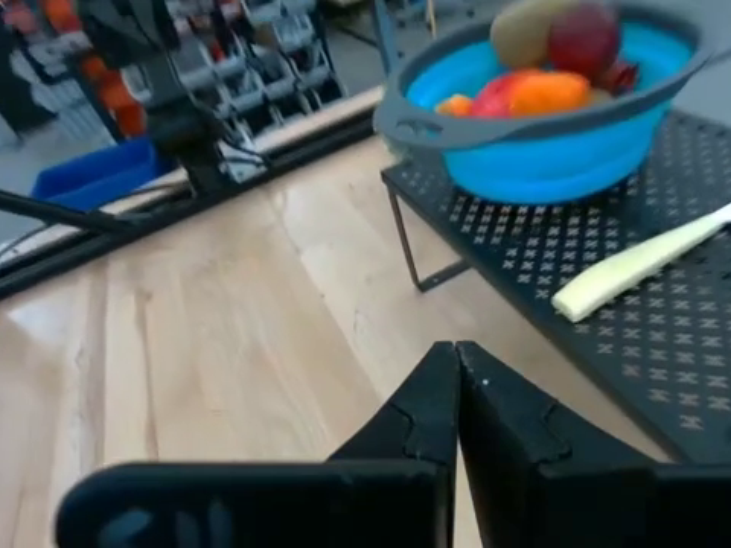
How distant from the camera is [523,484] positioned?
0.059 m

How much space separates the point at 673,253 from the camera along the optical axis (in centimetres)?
25.2

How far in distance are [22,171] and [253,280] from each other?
11.520 ft

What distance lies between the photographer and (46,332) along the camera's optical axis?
24.44 inches

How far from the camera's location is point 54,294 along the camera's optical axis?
685mm

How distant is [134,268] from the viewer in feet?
2.231

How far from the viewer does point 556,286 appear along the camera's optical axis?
263mm

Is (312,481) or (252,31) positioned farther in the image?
(252,31)

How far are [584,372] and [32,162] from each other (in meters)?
4.049

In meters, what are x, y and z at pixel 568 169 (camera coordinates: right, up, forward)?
(0.119, 0.061, 0.278)

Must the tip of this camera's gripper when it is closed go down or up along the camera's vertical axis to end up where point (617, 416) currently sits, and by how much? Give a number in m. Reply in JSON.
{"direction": "down", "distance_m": 0.083}

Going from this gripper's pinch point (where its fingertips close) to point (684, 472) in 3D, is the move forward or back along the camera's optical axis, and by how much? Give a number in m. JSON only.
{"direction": "back", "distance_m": 0.076}

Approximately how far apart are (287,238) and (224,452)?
293mm

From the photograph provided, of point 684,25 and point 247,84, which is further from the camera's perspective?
point 247,84

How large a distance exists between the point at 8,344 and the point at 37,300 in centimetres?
7.8

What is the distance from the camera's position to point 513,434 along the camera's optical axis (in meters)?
0.063

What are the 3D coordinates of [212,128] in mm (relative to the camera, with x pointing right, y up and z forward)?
(-211, 202, 700)

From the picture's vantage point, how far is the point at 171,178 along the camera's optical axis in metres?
0.839

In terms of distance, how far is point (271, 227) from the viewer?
663 mm

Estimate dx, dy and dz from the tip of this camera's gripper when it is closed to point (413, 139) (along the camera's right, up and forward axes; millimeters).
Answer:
(7, 92, 158)

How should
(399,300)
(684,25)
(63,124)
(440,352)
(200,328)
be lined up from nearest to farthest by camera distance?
(440,352), (684,25), (399,300), (200,328), (63,124)

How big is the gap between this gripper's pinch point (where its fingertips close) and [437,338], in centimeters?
33.9

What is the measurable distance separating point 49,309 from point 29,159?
348.6 centimetres

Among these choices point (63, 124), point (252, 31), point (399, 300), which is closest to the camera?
point (399, 300)

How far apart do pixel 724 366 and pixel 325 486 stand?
0.233 m

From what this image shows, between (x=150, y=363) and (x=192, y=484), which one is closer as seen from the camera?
(x=192, y=484)

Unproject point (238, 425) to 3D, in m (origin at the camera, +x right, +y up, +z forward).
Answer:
(-0.109, -0.131, 0.432)
